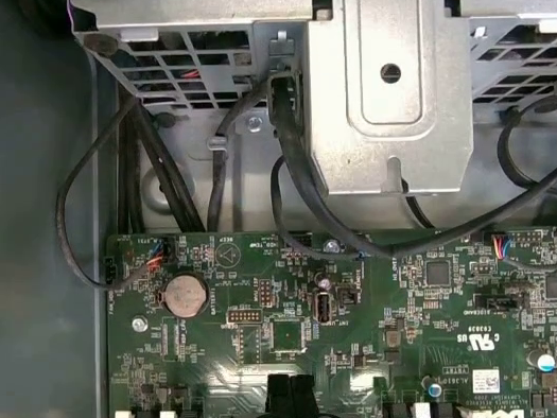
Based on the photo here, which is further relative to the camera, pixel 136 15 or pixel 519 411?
pixel 519 411

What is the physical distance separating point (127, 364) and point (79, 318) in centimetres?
3.7

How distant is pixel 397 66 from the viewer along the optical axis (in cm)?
12.8

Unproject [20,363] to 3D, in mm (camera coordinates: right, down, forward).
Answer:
(-87, 52, 136)

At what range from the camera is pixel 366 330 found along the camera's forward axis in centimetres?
20.3

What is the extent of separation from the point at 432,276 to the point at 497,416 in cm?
7.5

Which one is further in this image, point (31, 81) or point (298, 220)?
point (298, 220)

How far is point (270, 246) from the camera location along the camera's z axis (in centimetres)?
20.5

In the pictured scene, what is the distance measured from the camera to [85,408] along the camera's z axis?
0.181 m

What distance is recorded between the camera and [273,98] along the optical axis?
148 mm

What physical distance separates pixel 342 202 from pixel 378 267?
0.039 meters

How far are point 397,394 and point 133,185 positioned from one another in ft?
0.558

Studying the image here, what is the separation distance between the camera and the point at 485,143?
226 millimetres

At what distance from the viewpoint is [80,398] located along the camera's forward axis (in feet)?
0.580

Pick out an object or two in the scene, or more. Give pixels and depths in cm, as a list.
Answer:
- coin battery (186, 292): 19.7 cm

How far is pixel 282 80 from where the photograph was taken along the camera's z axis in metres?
0.149

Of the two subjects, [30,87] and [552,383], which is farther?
[552,383]

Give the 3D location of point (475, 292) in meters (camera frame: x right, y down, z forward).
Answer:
(0.096, 0.041, 0.205)
